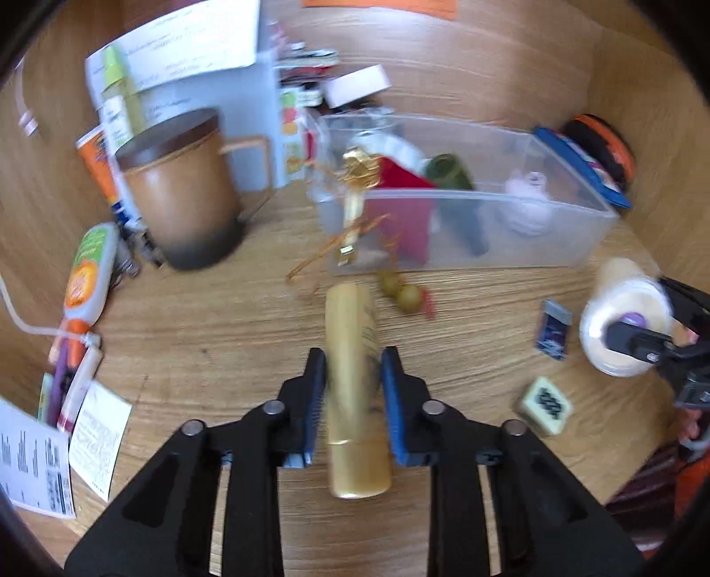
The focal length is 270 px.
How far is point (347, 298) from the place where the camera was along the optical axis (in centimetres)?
12.1

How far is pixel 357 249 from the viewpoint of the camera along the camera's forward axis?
0.607 feet

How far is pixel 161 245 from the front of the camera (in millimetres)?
176

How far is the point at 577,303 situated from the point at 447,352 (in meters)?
0.152

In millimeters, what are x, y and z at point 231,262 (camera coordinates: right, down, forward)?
(-105, -23, 214)

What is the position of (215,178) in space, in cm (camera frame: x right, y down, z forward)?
(-9.9, -7.9, 16.5)

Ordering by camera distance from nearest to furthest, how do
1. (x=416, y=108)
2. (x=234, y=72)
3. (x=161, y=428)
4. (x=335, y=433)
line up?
(x=335, y=433) → (x=161, y=428) → (x=234, y=72) → (x=416, y=108)

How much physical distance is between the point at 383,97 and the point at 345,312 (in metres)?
0.358

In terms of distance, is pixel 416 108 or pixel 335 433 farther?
pixel 416 108

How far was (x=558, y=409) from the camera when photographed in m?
0.122

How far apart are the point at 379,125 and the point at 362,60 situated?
0.145m

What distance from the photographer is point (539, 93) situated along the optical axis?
301 millimetres

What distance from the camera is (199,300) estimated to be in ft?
0.624

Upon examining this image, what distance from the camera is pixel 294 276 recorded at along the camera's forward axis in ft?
0.675

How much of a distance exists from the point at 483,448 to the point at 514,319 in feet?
0.493

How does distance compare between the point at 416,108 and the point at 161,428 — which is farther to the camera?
the point at 416,108

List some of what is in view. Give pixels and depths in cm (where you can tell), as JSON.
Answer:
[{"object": "gold tube", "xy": [355, 390], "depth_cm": 10.2}, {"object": "orange-capped tube", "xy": [86, 279]}, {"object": "brown lidded mug", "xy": [181, 186], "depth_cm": 14.6}, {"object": "small blue packet", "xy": [552, 328], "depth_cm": 17.1}, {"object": "mahjong tile", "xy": [543, 404], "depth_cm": 12.7}, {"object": "clear plastic bin", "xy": [466, 195]}]

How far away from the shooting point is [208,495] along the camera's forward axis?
1.97 inches
